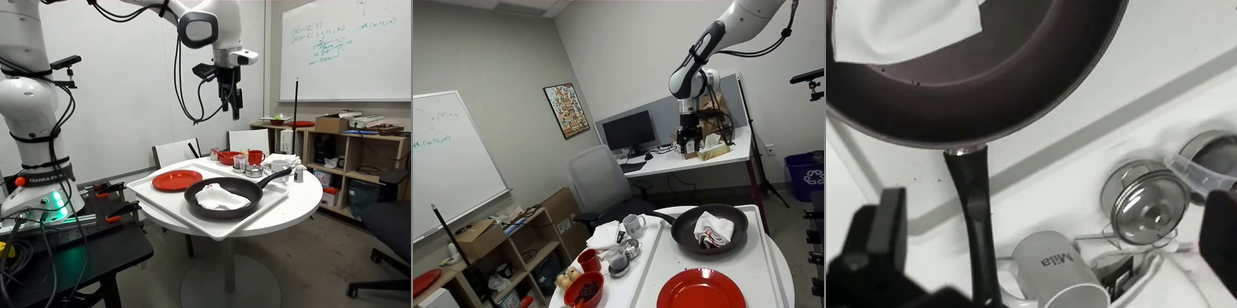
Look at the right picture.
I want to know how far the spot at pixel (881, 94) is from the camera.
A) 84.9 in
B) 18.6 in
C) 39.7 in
B)
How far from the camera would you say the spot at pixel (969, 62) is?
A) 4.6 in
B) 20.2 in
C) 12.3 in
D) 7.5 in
B)
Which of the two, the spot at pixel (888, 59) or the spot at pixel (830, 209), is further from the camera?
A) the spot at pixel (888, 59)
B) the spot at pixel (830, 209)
B)
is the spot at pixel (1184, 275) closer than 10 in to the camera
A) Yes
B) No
B)
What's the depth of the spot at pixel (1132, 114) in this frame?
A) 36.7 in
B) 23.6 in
B)
